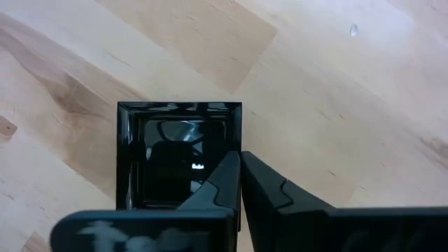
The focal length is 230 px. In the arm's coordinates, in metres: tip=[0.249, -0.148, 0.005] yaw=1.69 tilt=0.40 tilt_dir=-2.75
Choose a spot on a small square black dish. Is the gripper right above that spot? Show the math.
Small square black dish: pixel (175, 157)
Where the gripper would land: (245, 159)
Error right in the image ≈ -0.037 m
Error up in the image ≈ 0.001 m
Image right, in the arm's axes = (cos(yaw), sin(yaw)) = (cos(1.69), sin(1.69)) = (-0.119, 0.993)
Image up, in the arm's axes = (-sin(yaw), cos(yaw)) = (-0.993, -0.119)
Move = error right · image right + error up · image up = -0.037 · (-0.119, 0.993) + 0.001 · (-0.993, -0.119) = (0.003, -0.037) m
Goal = tip + move = (0.249, -0.148) + (0.003, -0.037) = (0.252, -0.185) m
Distance to move = √(0.003² + (-0.037)²) = 0.037 m
Lined up (within 0.02 m)? 0.037 ≥ 0.02, so no
